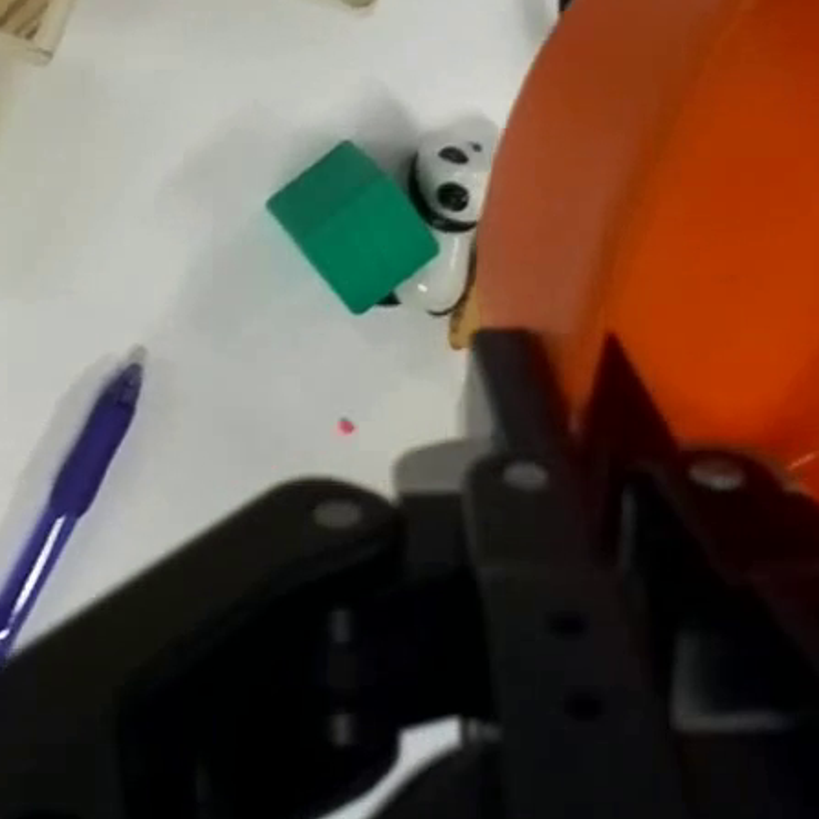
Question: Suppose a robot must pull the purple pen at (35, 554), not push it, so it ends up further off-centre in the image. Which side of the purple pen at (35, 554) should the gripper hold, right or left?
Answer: Left.

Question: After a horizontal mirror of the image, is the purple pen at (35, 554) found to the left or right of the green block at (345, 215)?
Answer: Right.

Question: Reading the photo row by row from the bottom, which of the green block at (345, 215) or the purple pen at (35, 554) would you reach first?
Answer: The purple pen.

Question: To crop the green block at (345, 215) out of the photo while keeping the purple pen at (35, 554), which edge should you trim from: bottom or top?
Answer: Top.

